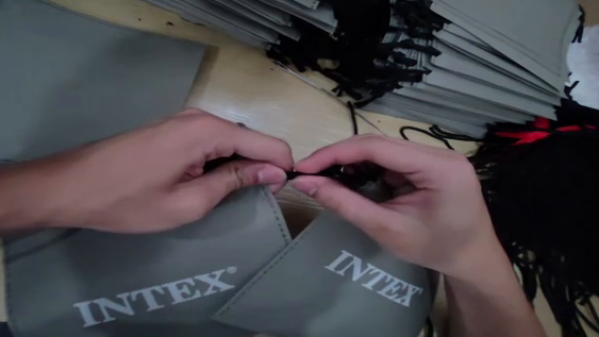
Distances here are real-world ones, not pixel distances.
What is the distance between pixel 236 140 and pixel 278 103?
0.527 feet

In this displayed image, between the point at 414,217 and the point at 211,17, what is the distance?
26.4 cm

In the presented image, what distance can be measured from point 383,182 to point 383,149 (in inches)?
1.61

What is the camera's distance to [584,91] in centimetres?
46.1

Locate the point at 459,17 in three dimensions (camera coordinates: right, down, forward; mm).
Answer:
(147, -185, 287)

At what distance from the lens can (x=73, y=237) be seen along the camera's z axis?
0.707ft

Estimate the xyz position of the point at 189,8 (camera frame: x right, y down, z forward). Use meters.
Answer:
(-0.095, -0.183, 0.268)

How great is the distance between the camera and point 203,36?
303 millimetres

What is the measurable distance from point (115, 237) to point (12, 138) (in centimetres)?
11.8

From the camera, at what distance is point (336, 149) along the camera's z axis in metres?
0.185

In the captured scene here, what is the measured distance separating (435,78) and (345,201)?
190mm

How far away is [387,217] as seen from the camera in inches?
7.41

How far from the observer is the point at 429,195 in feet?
0.584

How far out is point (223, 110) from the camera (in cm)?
29.6

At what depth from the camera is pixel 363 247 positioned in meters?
0.238

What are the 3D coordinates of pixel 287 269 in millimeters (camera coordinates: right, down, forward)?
(-7, 85, 225)

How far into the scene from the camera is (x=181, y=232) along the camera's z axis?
21.2cm
